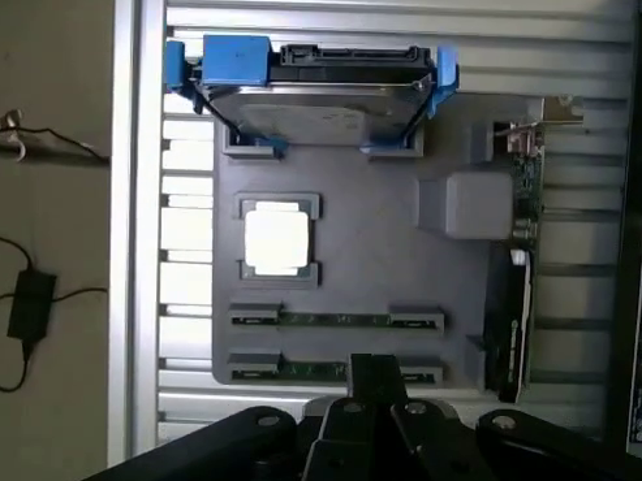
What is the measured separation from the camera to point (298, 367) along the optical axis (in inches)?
14.30

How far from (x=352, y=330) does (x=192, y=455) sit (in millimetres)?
274

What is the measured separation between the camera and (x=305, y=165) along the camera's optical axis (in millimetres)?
354

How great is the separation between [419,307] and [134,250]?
209 millimetres

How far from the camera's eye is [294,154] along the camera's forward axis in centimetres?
35.3

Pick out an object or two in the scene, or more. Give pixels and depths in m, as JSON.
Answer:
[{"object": "square processor", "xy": [278, 239], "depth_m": 0.345}, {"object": "metal bracket", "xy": [560, 111], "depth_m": 0.230}, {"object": "grey holder", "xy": [347, 259], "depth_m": 0.357}]

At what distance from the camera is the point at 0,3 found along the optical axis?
1.233m

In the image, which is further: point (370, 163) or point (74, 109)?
point (74, 109)

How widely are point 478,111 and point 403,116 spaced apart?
0.122m

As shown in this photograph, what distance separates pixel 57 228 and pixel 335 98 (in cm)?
120.4

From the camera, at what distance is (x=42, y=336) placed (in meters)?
1.253

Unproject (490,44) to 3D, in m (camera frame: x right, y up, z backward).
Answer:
(0.119, 0.138, -0.352)

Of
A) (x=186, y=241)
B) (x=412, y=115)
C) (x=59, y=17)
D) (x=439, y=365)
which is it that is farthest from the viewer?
(x=59, y=17)

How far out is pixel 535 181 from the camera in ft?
0.901

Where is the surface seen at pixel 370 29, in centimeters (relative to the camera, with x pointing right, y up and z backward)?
(3.5, 14.9, -35.6)

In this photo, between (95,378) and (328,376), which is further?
(95,378)

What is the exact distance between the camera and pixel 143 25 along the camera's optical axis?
366mm

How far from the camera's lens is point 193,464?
0.089 m
